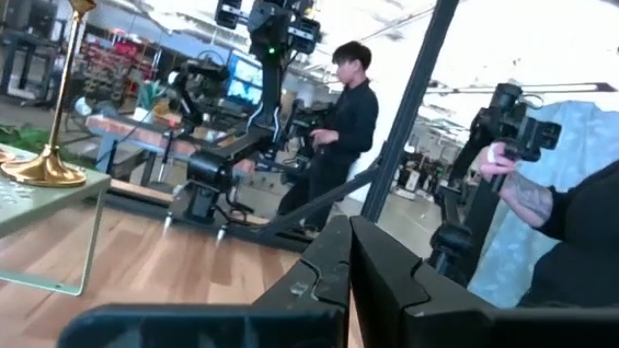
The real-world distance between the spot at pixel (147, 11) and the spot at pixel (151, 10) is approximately 5 cm.
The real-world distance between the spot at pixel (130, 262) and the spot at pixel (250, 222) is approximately 32 cm.
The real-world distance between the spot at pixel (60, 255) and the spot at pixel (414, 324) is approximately 57 cm.
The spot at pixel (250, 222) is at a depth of 82 cm.
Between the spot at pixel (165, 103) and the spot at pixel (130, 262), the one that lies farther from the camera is the spot at pixel (165, 103).
